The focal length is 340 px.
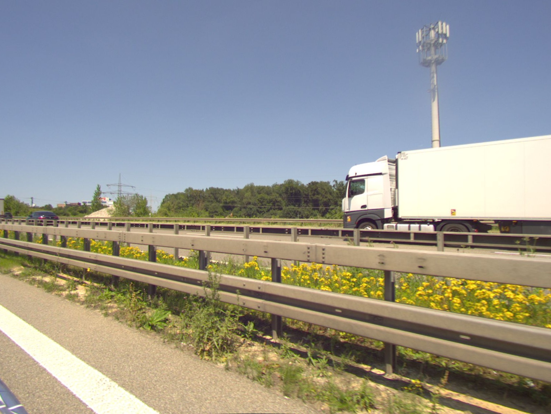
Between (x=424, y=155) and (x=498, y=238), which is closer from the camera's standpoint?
(x=498, y=238)

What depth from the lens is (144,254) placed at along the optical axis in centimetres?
983

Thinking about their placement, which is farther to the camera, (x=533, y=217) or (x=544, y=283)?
(x=533, y=217)

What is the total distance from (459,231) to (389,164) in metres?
11.3

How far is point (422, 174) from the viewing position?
14.9 metres

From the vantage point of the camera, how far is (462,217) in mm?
13911

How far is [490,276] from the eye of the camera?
2536 millimetres

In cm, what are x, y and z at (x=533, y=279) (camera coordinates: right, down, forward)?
(171, 47, 236)

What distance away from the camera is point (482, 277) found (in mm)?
2545

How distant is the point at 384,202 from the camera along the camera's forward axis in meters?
15.9

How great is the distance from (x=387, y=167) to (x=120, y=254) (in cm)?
1184

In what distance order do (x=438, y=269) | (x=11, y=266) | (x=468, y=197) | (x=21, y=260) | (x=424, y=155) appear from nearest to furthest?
(x=438, y=269)
(x=11, y=266)
(x=21, y=260)
(x=468, y=197)
(x=424, y=155)

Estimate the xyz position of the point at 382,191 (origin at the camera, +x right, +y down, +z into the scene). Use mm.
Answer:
(4916, -695, 16020)

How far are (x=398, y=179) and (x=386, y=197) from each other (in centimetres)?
93

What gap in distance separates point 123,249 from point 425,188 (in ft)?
39.3

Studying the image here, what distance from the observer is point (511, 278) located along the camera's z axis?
2.46 meters

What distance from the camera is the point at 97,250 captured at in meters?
9.84

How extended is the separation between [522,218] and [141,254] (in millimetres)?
13176

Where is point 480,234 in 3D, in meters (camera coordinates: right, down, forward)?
(2.89, 0.38, 5.00)

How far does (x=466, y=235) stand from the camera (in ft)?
17.0

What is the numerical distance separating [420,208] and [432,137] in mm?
52743

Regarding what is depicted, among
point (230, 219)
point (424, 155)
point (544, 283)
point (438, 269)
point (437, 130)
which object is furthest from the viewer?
point (437, 130)

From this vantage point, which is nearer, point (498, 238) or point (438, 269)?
point (438, 269)
